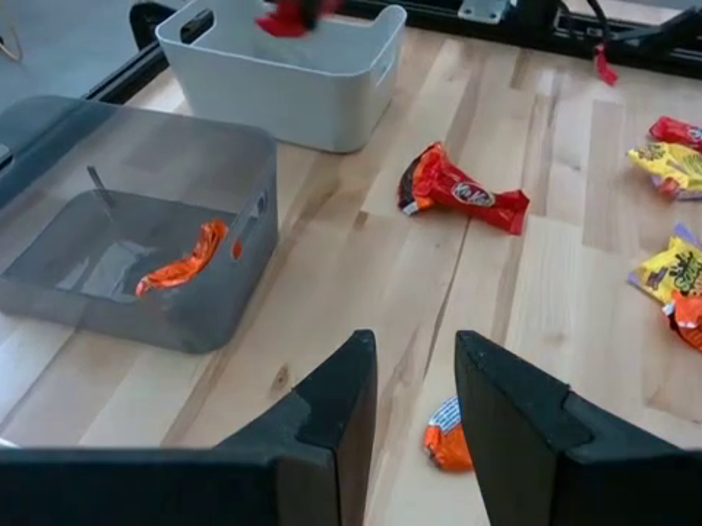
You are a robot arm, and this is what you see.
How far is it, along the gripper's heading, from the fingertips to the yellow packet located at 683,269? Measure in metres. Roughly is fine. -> It's 0.22 m.
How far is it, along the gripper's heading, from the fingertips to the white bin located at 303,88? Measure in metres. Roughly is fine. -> It's 0.30 m.
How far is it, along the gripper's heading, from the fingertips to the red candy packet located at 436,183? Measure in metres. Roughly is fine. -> It's 0.28 m.
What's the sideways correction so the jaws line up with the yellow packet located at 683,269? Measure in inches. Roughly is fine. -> 8 in to the right, approximately.
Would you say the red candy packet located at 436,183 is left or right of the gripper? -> Right, that's it.
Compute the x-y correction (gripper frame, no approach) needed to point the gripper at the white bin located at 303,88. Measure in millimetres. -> Move the gripper 67 mm to the left and 61 mm up.
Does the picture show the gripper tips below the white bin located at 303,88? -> Yes.
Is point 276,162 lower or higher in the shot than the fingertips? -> Point 276,162 is higher in the shot.
